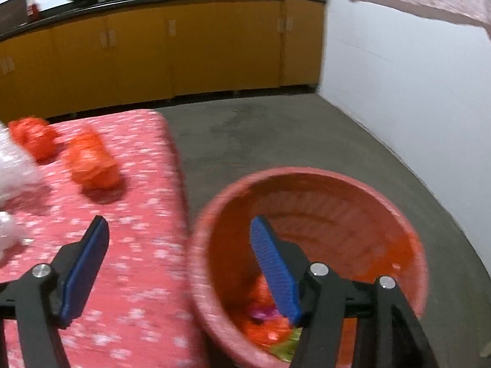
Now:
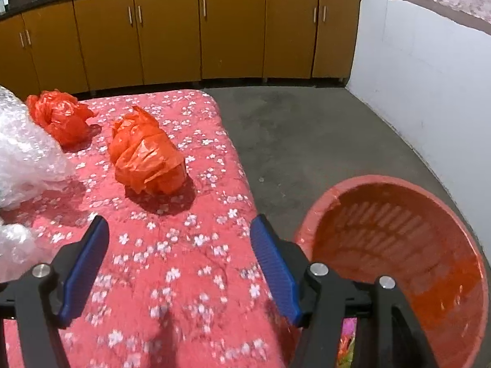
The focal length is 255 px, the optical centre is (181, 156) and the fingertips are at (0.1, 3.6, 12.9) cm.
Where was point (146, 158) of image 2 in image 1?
[87, 162]
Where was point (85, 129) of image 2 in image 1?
[53, 146]
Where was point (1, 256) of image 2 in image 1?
out of view
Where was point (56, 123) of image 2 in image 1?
[31, 142]
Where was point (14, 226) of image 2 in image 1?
[0, 212]
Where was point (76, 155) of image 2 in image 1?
[48, 166]
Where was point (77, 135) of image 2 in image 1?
[48, 151]
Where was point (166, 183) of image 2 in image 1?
[102, 180]
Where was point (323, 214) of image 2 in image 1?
[229, 201]
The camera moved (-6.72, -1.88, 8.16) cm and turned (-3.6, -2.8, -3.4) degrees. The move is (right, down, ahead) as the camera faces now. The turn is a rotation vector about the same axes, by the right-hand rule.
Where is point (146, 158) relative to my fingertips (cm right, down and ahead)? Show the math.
In image 1: (87, 162)
Lens distortion: too large to triangulate
Depth ≈ 20.9 cm
Right of the camera = (x - centre x) · depth / focal length = (146 - 181) · 20.9 / 255 = -2.9 cm
Down from the camera = (y - centre y) · depth / focal length = (158 - 156) · 20.9 / 255 = 0.2 cm
From the fingertips = (right, down, depth) - fingertips = (-2.9, 0.2, 20.9) - (0.1, 3.6, 12.9) = (-3.0, -3.4, 8.0) cm
Between the fingers? no
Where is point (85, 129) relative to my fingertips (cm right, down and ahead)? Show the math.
In image 1: (53, 146)
Lens distortion: too large to triangulate
Depth ≈ 32.9 cm
Right of the camera ≈ -13.1 cm
Down from the camera ≈ -3.7 cm
From the fingertips = (right, down, depth) - fingertips = (-13.1, -3.7, 32.9) - (0.1, 3.6, 12.9) = (-13.2, -7.3, 20.0) cm
Between the fingers? no
